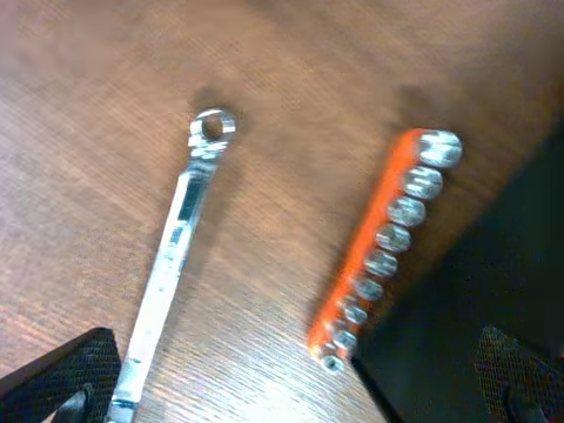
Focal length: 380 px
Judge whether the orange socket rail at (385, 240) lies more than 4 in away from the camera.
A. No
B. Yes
B

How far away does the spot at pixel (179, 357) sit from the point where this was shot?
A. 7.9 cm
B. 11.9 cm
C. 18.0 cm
C

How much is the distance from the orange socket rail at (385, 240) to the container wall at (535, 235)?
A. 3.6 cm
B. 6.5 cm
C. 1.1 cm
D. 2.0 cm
B

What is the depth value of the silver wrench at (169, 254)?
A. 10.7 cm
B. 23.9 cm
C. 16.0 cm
C

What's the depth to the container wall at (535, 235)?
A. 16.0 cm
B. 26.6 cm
A

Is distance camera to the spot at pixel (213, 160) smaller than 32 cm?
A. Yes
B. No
A

